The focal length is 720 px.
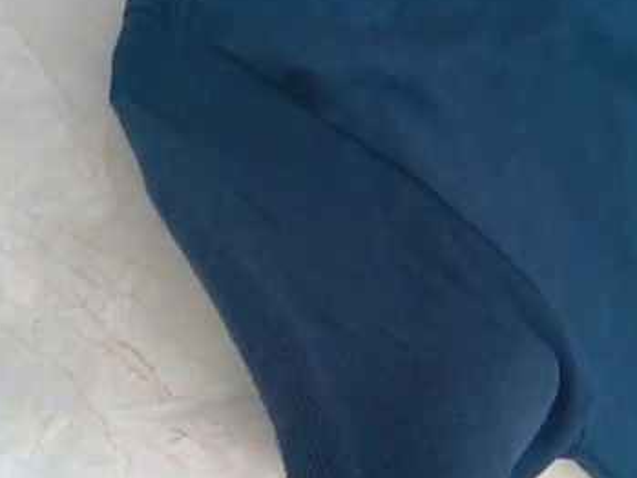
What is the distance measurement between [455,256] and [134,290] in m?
0.112

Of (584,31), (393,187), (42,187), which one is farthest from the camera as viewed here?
(584,31)

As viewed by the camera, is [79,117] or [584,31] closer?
[79,117]

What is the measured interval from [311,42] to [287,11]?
0.013m

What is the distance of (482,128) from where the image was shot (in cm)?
26.7

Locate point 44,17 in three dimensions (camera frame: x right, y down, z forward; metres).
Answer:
(-0.083, -0.067, 0.229)

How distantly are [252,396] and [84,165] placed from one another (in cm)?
9.4

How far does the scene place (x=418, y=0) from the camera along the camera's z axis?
261mm

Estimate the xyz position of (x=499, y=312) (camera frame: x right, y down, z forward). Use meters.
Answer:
(0.066, 0.027, 0.259)

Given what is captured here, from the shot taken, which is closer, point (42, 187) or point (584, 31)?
point (42, 187)

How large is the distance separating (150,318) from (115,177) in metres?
0.046

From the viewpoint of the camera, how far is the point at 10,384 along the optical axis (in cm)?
22.3

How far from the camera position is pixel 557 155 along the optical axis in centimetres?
27.8

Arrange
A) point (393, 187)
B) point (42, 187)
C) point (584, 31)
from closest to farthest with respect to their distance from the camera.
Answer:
point (42, 187) < point (393, 187) < point (584, 31)

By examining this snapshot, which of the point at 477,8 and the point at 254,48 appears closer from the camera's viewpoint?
the point at 254,48

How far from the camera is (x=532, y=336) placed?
0.263 meters

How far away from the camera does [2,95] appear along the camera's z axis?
22.5 cm

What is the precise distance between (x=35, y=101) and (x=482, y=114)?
0.152 metres

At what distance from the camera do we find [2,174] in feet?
0.735

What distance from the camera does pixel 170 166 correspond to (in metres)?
0.225

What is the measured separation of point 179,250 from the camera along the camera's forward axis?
240mm

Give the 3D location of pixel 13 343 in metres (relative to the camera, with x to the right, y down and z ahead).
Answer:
(-0.094, 0.033, 0.224)
